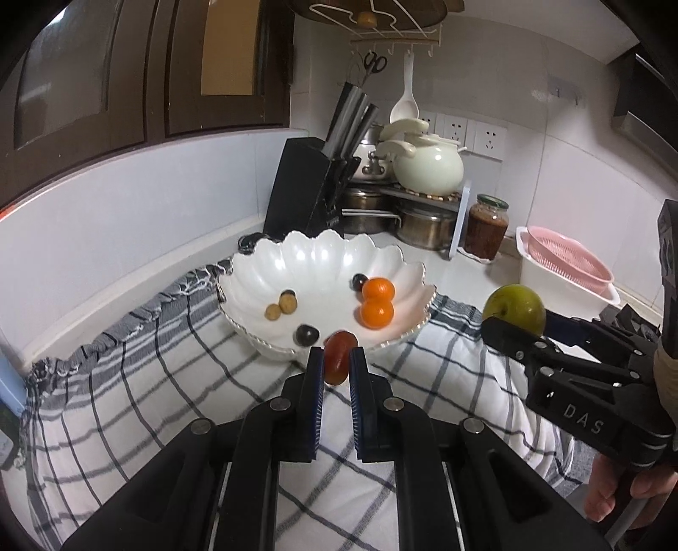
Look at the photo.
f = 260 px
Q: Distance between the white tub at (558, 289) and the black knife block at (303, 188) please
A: I'd say 0.513 m.
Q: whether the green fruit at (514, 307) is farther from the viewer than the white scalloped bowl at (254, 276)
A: no
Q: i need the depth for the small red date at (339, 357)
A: I'd say 0.126 m.
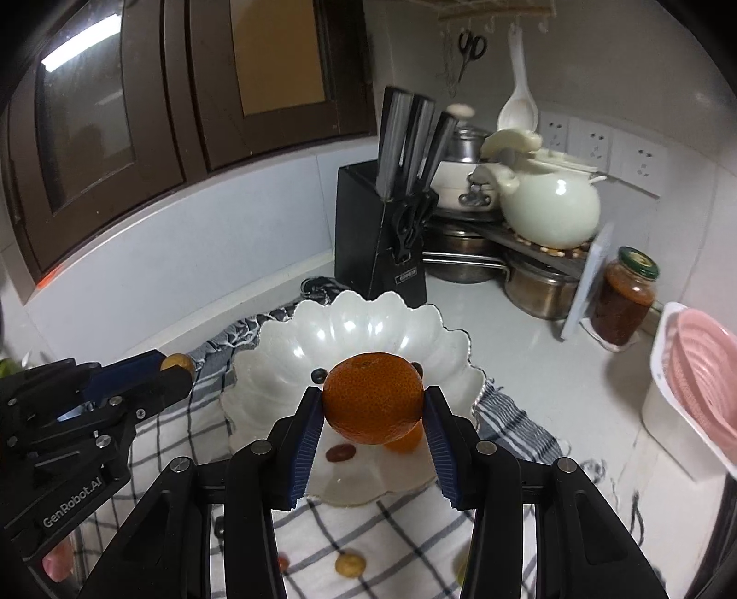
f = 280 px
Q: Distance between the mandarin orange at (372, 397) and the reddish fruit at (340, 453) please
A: I'd say 0.197 m.
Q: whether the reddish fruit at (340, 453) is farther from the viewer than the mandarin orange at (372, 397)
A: yes
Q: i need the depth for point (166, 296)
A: I'd say 0.375 m.
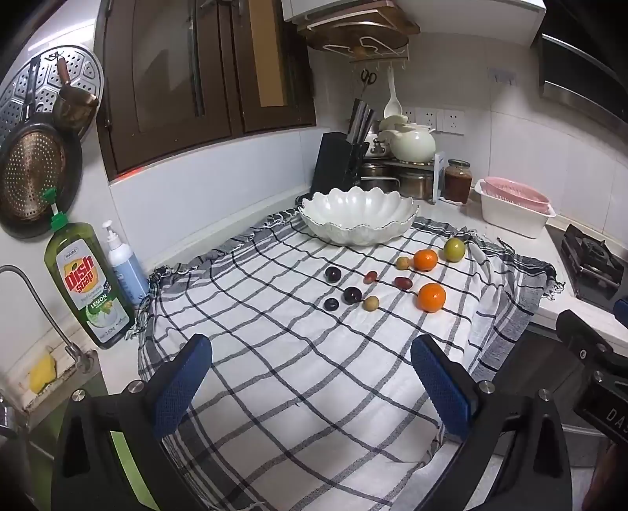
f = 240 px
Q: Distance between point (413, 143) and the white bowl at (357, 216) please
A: I'd say 0.312 m.
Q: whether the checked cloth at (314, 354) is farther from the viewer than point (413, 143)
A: no
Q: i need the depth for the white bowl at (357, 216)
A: I'd say 0.633 m.
